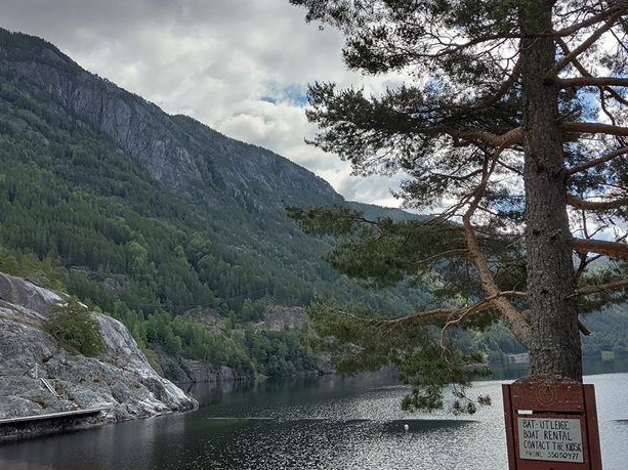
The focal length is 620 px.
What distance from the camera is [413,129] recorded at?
8.39 meters

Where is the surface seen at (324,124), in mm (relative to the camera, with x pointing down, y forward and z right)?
(-1618, 8991, 141)

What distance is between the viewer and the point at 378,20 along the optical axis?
8677 mm

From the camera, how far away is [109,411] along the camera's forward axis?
2093 inches

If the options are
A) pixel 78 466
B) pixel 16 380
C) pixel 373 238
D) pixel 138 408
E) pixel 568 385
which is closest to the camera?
pixel 568 385

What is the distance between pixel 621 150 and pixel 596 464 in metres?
3.16

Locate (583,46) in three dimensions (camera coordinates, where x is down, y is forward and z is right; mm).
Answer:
(-2119, 7042, 3003)

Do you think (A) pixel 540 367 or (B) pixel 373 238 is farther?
(B) pixel 373 238

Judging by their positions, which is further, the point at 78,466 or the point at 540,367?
the point at 78,466

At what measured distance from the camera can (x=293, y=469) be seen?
3107cm

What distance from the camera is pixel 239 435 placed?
1714 inches

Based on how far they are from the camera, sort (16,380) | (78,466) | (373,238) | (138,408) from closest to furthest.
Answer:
(373,238) < (78,466) < (16,380) < (138,408)

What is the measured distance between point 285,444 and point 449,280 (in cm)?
2979

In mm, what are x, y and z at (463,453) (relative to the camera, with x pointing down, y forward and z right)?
(11372, 33977, 7771)

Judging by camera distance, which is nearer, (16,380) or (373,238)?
(373,238)

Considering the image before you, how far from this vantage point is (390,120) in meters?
8.27

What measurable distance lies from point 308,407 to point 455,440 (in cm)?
2737

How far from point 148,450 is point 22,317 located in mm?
23953

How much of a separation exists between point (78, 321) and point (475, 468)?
129 ft

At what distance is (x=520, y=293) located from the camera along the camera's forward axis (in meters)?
8.44

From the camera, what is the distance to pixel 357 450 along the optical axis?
3609cm

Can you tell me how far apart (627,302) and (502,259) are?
2.61 meters

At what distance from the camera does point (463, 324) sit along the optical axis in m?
11.6
